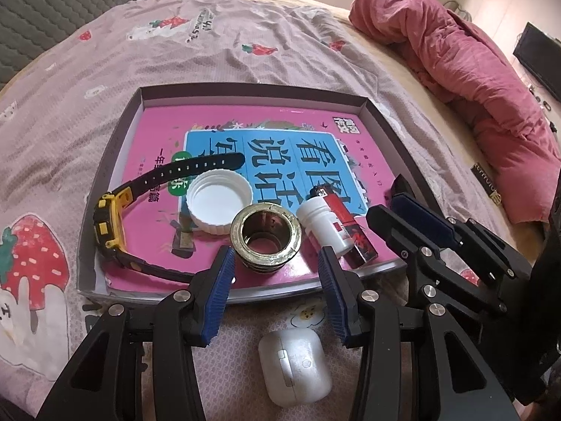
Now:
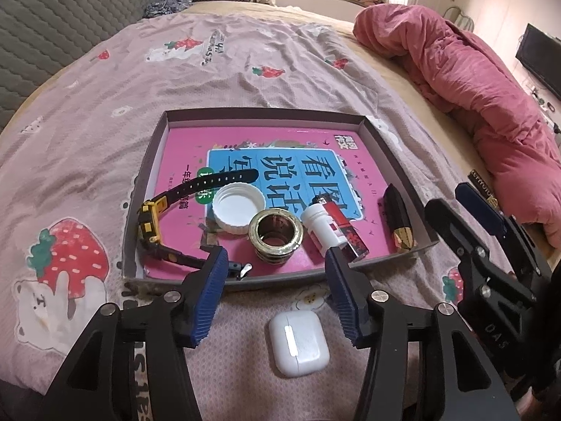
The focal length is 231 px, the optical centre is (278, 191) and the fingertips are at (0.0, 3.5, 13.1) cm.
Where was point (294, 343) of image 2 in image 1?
[289, 366]
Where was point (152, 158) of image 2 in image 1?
[120, 141]
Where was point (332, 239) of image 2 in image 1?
[336, 242]
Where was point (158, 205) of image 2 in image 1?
[120, 199]
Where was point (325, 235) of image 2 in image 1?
[328, 237]
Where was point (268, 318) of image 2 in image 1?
[257, 338]
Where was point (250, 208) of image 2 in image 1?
[233, 201]
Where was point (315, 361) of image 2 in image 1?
[315, 386]
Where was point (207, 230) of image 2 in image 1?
[181, 229]
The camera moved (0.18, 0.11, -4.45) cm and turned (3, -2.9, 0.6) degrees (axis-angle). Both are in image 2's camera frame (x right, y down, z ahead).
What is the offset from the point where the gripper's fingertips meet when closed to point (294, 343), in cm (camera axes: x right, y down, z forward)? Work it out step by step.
In image 1: (289, 366)
Lens distortion: too large to triangulate
Depth by eye ≈ 15.2 cm
Right of the camera ≈ 1.3 cm
Down from the camera ≈ 11.9 cm
Offset = (right, down, depth) - fingertips = (1.3, 11.9, 15.2) - (0.0, 3.5, 13.1) = (1.3, 8.4, 2.1) cm
Would closing now pinch that exact spot? no
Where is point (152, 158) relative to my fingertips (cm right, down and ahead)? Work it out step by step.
In image 1: (120, 141)
Lens distortion: too large to triangulate
Depth by eye ≈ 23.2 cm
Right of the camera ≈ -14.3 cm
Down from the camera ≈ -3.8 cm
Offset = (right, down, depth) - fingertips = (-14.3, -3.8, 23.2) - (0.0, 3.5, 13.1) = (-14.3, -7.3, 10.1) cm
Would closing now pinch that exact spot? no
